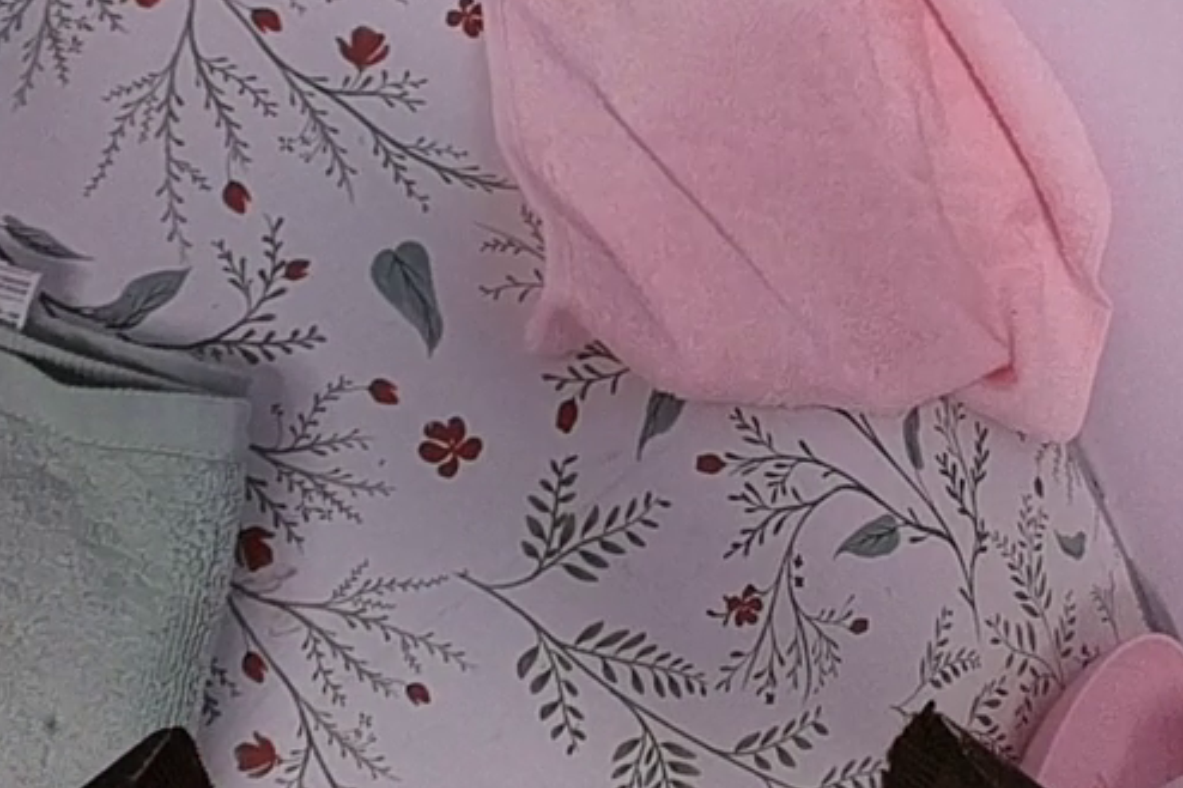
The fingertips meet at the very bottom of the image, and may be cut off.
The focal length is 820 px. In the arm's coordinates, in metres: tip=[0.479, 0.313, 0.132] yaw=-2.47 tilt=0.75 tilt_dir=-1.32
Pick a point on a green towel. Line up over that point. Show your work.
Green towel: at (3, 523)
Going straight down, the gripper lands at: (384, 663)
Error right in the image ≈ -0.103 m
Error up in the image ≈ 0.035 m
Image right, in the arm's axes = (cos(yaw), sin(yaw)) = (cos(-2.47), sin(-2.47)) = (-0.783, -0.622)
Image up, in the arm's axes = (-sin(yaw), cos(yaw)) = (0.622, -0.783)
Move = error right × image right + error up × image up = -0.103 × (-0.783, -0.622) + 0.035 × (0.622, -0.783) = (0.102, 0.037) m
Goal = tip + move = (0.479, 0.313) + (0.102, 0.037) = (0.581, 0.350) m
Length of the move = √(0.102² + 0.037²) = 0.109 m
Lined up before the move (within 0.02 m)? 0.109 ≥ 0.02, so no
